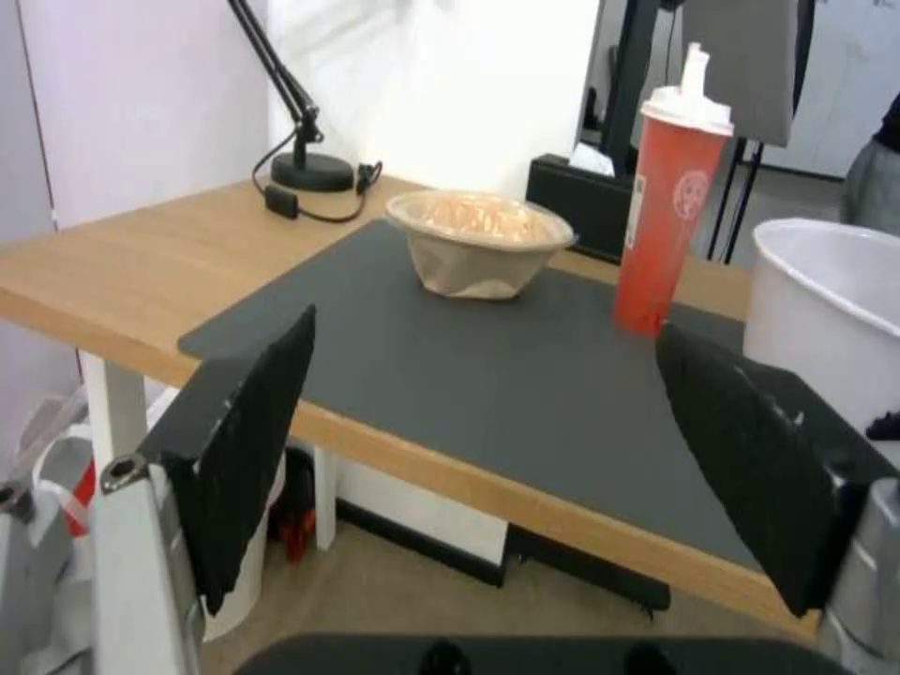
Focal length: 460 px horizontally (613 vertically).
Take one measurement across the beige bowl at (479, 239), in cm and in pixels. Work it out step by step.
True span ≈ 12.2 cm
Edge pixels: (476, 297), (482, 194)
Span in the image = √((482 - 476)² + (297 - 194)²) = 103 px
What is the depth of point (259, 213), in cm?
64.0
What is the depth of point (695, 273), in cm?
74.9
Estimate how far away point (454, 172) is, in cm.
94.0
